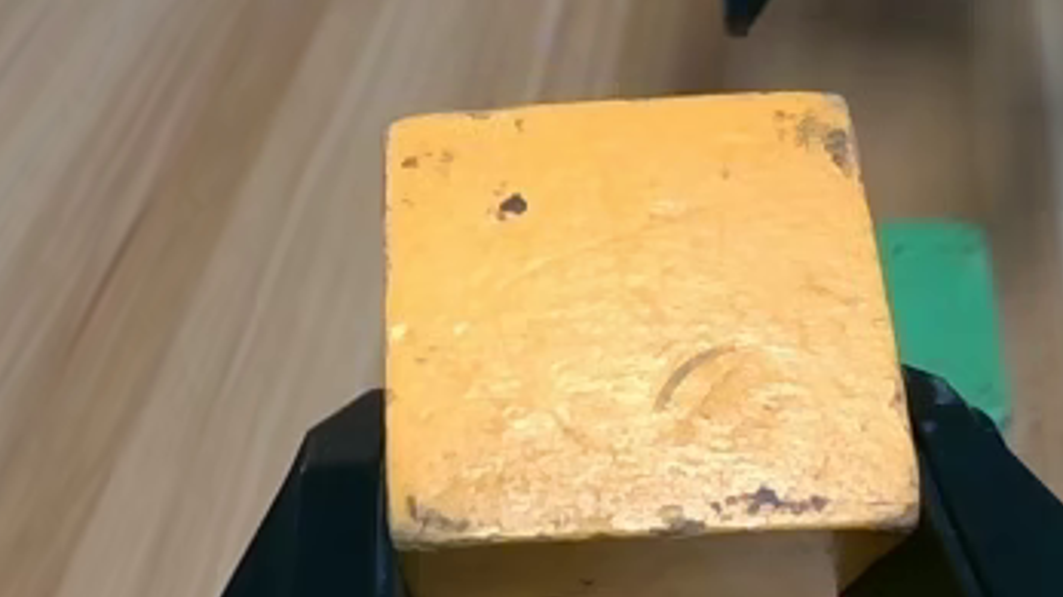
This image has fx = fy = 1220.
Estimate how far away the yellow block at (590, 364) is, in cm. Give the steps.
Actual size: about 3.9 cm
Endpoints: (387, 376), (892, 348)
Apparent size = sqrt((892 - 387)^2 + (376 - 348)^2) = 506 px
Depth = focal length * actual size / apparent size = 1220 * 3.9 / 506 = 9.4 cm
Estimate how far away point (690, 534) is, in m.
0.090
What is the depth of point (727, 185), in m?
0.100
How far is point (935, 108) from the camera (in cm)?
32.3
